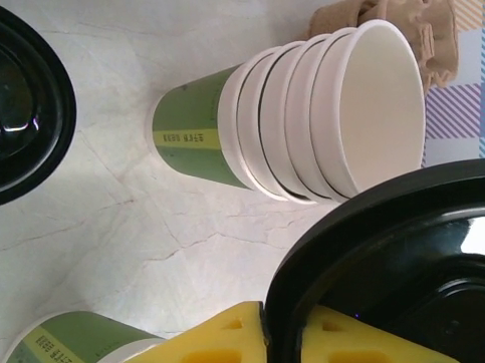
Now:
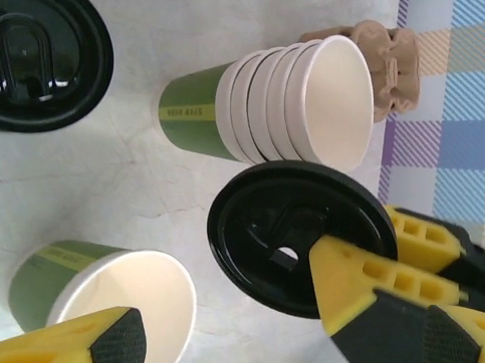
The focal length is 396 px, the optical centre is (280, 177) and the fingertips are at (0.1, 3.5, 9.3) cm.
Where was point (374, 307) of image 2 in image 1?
out of view
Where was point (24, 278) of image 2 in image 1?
out of view
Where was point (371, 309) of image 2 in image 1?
out of view
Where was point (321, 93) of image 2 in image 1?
[357, 97]
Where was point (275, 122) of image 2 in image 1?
[298, 144]
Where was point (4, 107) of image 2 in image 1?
out of view
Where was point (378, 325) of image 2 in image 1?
out of view
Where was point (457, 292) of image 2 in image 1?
out of view
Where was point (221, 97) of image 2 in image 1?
[224, 119]
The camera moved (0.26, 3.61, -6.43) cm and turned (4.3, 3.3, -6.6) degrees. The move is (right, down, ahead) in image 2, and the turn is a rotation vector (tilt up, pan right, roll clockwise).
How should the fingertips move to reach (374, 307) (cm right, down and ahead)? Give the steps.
Same point in image 1: out of view, so can't triangulate
Estimated depth ≈ 15.5 cm
Right of the camera = (x - centre x) × depth / focal length = (374 - 280) × 15.5 / 396 = 3.7 cm
Down from the camera = (y - centre y) × depth / focal length = (307 - 177) × 15.5 / 396 = 5.1 cm
From the fingertips = (right, down, depth) - fingertips = (3.7, 5.1, 15.5) - (0.1, 3.5, 9.3) = (3.6, 1.6, 6.2) cm
Would the fingertips close on that exact spot? no
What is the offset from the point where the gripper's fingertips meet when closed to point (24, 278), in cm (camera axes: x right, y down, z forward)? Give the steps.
Same point in image 1: out of view, so can't triangulate
Estimated depth ≈ 24.6 cm
Right of the camera ≈ -16.1 cm
Down from the camera ≈ 6.3 cm
From the fingertips = (right, down, depth) - fingertips = (-16.1, 6.3, 24.6) - (0.1, 3.5, 9.3) = (-16.2, 2.8, 15.3) cm
Would the fingertips close on that exact spot? no
